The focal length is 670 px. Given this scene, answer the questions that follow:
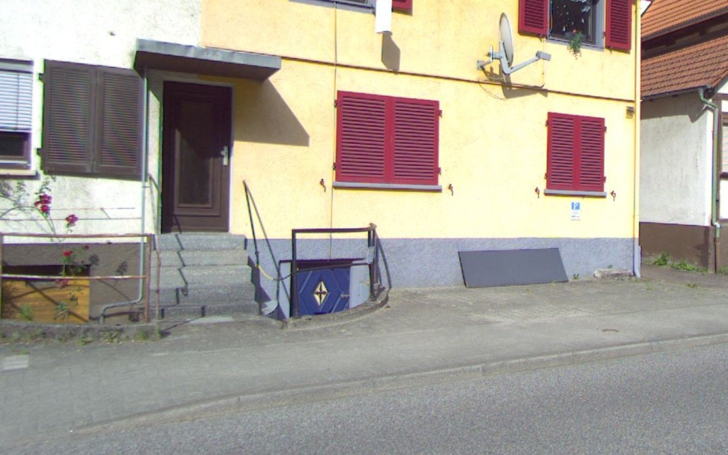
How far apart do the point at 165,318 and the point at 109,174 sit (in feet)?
6.95

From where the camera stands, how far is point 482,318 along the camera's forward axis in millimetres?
7538

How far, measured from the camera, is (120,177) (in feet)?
28.7

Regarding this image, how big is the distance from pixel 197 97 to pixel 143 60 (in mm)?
919

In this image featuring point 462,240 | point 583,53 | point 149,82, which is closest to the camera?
point 149,82

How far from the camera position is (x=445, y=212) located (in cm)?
1035

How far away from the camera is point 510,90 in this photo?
10.7 meters

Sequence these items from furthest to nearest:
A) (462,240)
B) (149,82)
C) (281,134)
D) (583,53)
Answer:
1. (583,53)
2. (462,240)
3. (281,134)
4. (149,82)

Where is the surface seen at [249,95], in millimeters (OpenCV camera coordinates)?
(-1522, -1718, 9246)

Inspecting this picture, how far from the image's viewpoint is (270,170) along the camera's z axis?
9.37 m

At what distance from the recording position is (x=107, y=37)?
8.64m

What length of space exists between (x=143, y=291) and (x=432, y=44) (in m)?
5.44

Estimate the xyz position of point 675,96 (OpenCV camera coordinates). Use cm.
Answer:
(697, -282, 1404)

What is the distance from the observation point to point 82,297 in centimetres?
871

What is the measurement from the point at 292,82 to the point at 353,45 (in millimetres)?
1101

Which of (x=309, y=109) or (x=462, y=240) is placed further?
(x=462, y=240)

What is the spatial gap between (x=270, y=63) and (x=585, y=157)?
587cm

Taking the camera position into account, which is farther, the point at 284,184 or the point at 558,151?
the point at 558,151

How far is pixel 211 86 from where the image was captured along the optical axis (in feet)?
30.8

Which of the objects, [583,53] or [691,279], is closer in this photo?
[691,279]

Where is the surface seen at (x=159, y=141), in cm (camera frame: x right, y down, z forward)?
(-262, -109, 912)

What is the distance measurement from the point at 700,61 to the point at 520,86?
235 inches

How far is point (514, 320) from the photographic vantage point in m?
7.52
